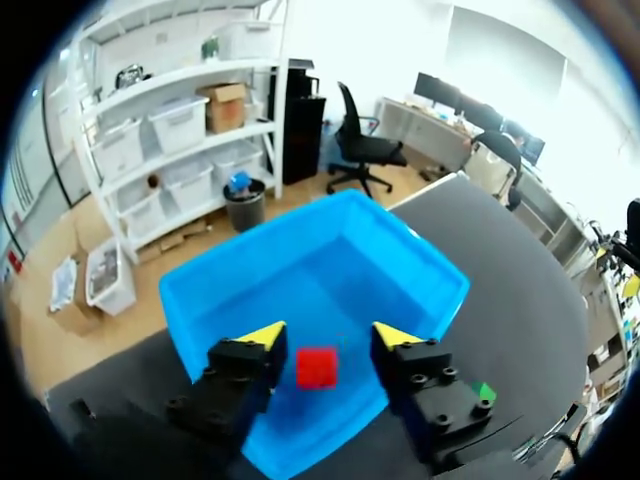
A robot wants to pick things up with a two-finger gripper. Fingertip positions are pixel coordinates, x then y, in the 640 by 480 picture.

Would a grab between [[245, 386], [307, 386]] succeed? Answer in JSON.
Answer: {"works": false, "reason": "finger_hits_object"}

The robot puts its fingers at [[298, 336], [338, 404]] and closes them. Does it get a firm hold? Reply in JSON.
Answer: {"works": true}

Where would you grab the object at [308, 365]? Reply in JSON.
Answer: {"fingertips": [[282, 370], [343, 371]]}

